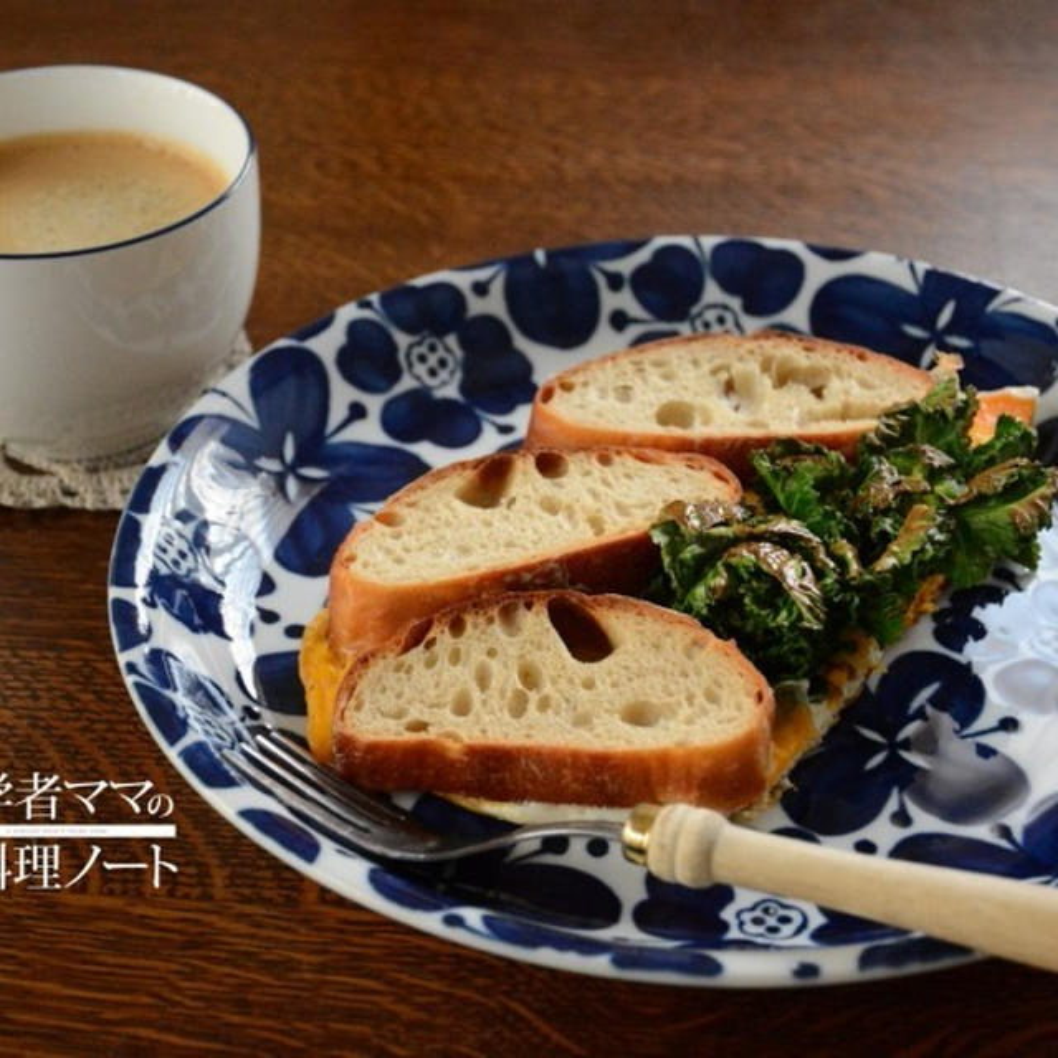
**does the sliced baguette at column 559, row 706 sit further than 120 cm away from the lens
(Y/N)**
N

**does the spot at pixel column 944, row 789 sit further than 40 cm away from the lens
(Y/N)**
Y

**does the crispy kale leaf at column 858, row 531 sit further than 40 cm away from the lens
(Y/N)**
Y

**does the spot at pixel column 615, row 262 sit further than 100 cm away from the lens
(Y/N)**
N

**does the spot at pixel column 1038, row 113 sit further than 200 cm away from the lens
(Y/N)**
N

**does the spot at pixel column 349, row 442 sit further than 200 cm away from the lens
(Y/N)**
N

